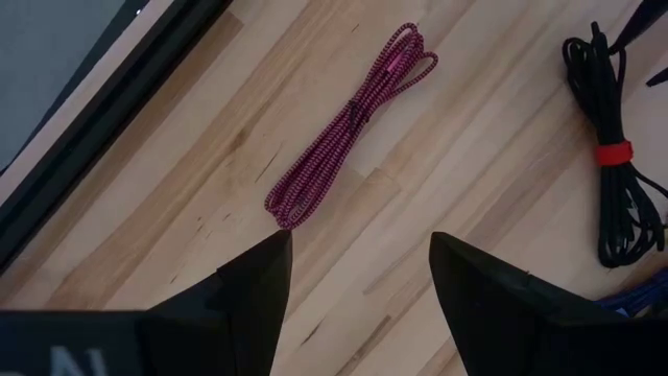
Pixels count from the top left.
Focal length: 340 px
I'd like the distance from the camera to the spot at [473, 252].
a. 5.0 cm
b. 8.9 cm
b.
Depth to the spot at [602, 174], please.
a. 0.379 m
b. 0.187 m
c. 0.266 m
c.
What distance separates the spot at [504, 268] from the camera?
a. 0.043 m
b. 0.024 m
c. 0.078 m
c.
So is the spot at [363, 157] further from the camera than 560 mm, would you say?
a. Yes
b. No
b.
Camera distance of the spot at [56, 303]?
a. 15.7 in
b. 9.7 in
b.
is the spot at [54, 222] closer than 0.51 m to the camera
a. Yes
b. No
a.
